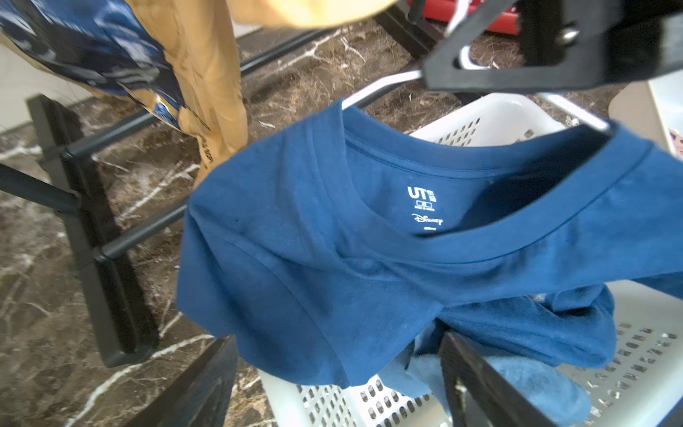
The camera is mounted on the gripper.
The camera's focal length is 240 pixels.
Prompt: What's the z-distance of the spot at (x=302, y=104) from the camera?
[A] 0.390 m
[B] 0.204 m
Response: A

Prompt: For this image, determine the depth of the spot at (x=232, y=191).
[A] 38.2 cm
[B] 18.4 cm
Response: B

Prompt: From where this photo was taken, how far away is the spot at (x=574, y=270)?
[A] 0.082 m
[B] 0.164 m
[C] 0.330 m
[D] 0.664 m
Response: B

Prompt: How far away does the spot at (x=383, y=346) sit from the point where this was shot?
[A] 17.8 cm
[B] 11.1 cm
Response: A

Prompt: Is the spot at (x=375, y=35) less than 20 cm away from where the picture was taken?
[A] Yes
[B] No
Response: B

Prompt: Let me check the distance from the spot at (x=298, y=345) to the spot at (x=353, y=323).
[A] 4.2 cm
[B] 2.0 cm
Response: A

